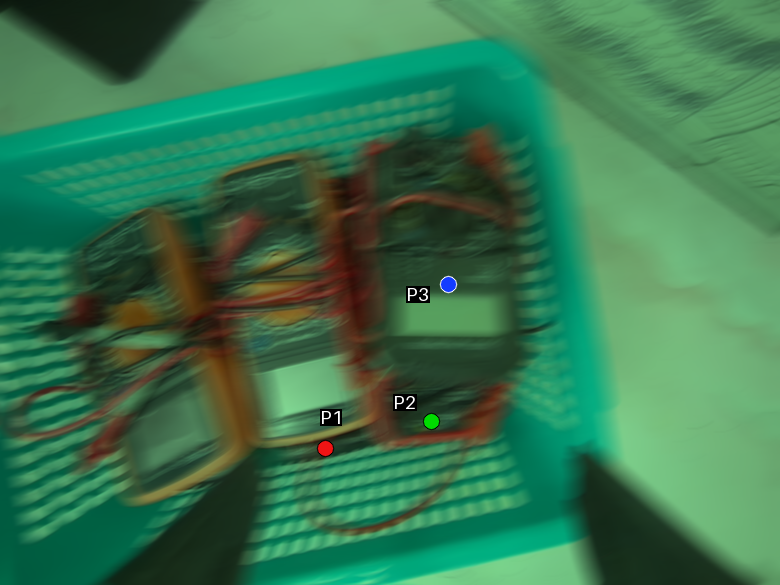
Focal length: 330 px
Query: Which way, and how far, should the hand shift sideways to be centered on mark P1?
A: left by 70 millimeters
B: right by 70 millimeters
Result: A
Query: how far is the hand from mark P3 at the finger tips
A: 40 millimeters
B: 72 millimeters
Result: B
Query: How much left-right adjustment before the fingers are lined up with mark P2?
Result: right by 9 millimeters
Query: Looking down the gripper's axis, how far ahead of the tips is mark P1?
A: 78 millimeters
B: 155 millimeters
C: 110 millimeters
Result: C
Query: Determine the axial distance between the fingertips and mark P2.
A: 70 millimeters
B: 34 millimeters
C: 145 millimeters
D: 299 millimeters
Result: A
